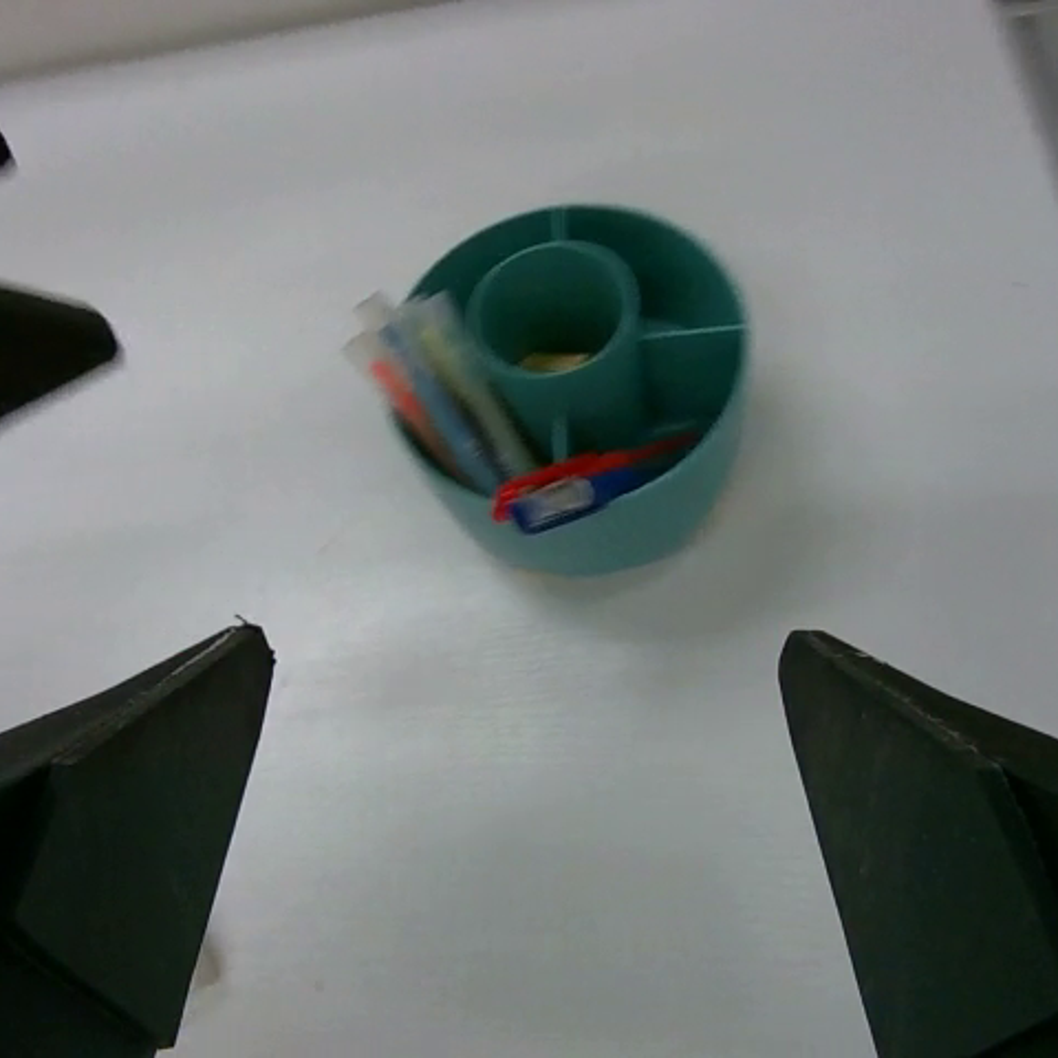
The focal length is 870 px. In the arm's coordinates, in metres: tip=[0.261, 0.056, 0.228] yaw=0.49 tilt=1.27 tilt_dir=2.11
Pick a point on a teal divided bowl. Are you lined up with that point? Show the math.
Teal divided bowl: pixel (607, 285)
Where the gripper would land, going straight down: (616, 797)
Offset right in the image ≈ 0.012 m
Offset up in the image ≈ 0.180 m
Image right, in the arm's axes = (cos(yaw), sin(yaw)) = (cos(0.49), sin(0.49)) = (0.882, 0.471)
Image up, in the arm's axes = (-sin(yaw), cos(yaw)) = (-0.471, 0.882)
Move = offset right × image right + offset up × image up = 0.012 × (0.882, 0.471) + 0.180 × (-0.471, 0.882) = (-0.074, 0.164) m
Goal = tip + move = (0.261, 0.056) + (-0.074, 0.164) = (0.187, 0.220) m
Length of the move = √((-0.074)² + 0.164²) = 0.180 m
Lined up (within 0.02 m)? 0.180 ≥ 0.02, so no
